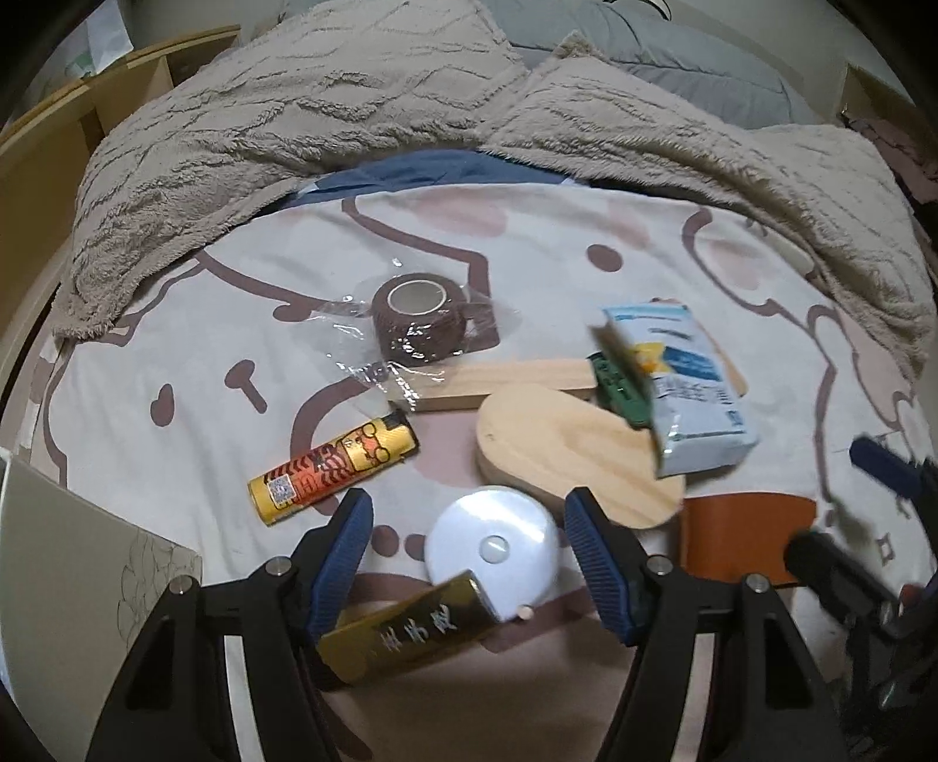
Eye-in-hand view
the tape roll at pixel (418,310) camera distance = 17 centimetres
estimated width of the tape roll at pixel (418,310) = 4 centimetres
